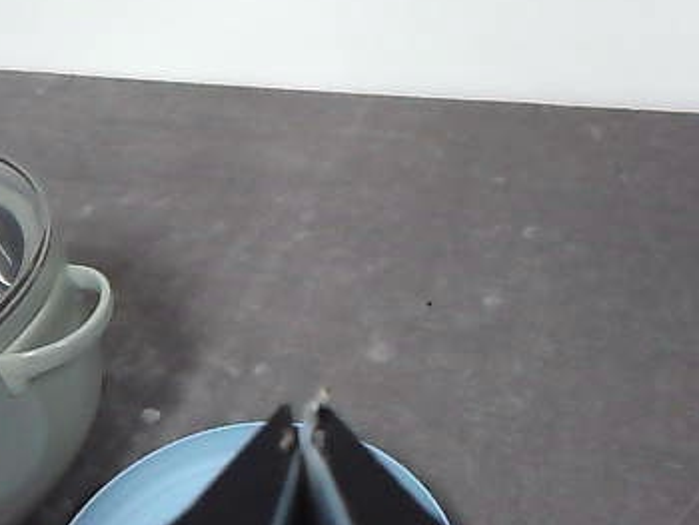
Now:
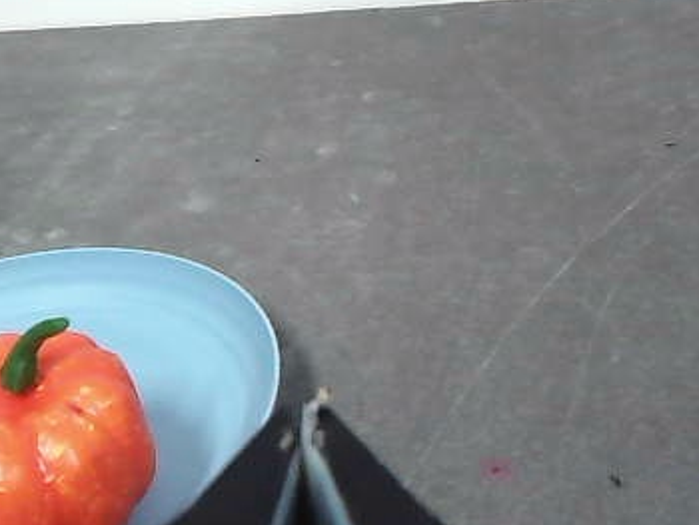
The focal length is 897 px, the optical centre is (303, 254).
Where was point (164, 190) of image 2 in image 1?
[350, 330]
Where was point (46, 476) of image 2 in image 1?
out of view
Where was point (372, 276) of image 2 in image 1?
[535, 471]
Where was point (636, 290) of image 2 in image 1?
out of view
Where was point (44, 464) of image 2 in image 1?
out of view
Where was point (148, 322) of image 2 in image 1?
hidden
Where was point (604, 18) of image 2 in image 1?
out of view
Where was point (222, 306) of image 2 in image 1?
hidden
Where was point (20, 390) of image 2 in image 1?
out of view
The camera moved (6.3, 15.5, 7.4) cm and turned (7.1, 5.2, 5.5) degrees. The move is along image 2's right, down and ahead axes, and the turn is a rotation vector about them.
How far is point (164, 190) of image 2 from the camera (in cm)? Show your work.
Match in image 1: (350, 330)
Lens distortion: small
Corrected for the turn = (350, 330) rotated by (-7.1, -5.2, -5.5) degrees = (281, 442)
Disparity in y = 442 − 190 = 252 px
Pixels from centre = 442 − 254 = 188 px
Depth = (focal length × move down − pixels from centre × move ahead) / disparity = (897 × 15.5 − 188 × 7.4) / 252 = (13903.5 − 1391.2) / 252 = 12512.3 / 252 = 49.7 cm
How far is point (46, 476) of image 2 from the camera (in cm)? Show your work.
Match in image 1: out of view, so can't triangulate
Estimated depth ≈ 24.8 cm
